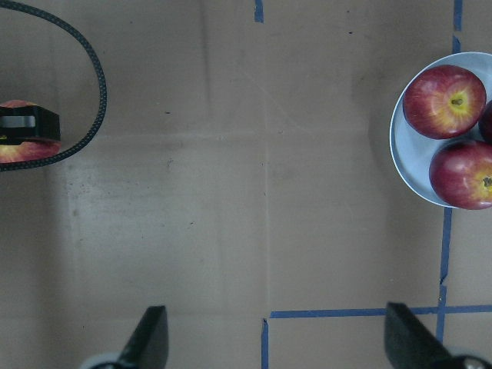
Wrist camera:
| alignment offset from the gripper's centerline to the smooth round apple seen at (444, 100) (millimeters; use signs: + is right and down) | (188, -123) |
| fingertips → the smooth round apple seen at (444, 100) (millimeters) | 314 |
